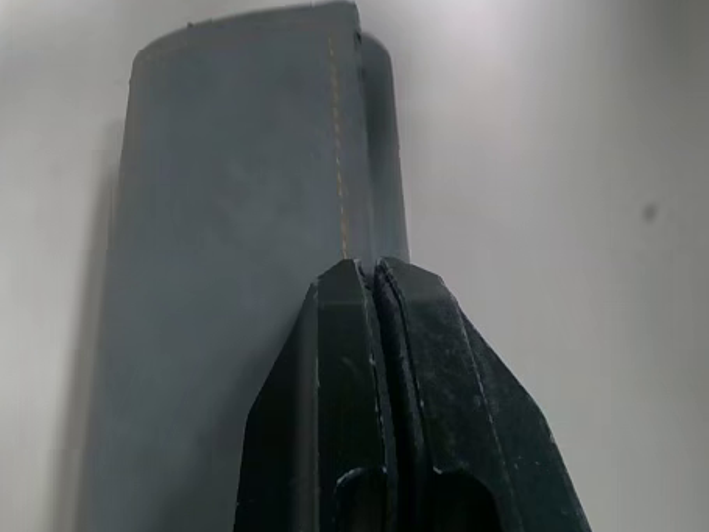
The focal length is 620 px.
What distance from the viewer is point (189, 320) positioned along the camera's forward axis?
10.2 centimetres

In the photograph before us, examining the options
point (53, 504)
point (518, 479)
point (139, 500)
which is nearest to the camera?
point (518, 479)

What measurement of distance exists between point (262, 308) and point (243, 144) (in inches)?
1.28

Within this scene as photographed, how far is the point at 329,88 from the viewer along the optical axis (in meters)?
0.12

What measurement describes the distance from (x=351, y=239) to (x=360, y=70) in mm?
36

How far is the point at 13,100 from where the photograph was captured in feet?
0.54

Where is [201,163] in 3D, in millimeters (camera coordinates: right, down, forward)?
(-29, -19, 113)

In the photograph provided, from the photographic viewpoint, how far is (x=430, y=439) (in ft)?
0.20

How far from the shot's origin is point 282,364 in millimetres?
71

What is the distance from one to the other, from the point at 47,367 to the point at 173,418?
61 millimetres

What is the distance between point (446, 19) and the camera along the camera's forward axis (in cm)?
16.8

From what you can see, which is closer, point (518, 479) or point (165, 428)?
point (518, 479)

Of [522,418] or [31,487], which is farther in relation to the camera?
[31,487]

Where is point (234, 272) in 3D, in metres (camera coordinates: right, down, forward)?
(-0.020, 0.001, 0.104)

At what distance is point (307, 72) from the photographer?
117mm

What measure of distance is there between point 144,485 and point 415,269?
0.05m

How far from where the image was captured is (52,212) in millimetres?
152

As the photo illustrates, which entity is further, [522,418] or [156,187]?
[156,187]

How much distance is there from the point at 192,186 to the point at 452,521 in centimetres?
7.5

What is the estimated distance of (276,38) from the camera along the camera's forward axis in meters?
0.12

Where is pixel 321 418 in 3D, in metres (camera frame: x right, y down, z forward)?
(-0.003, 0.015, 0.063)

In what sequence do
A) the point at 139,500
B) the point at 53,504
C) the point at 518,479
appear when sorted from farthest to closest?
the point at 53,504 > the point at 139,500 > the point at 518,479

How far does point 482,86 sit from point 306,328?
0.11 m
